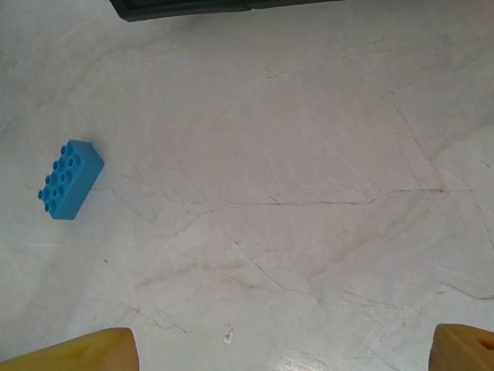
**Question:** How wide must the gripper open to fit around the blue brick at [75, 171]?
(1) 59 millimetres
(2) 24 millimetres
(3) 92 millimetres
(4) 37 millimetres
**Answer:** 4

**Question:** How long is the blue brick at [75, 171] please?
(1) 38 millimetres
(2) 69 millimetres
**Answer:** 2

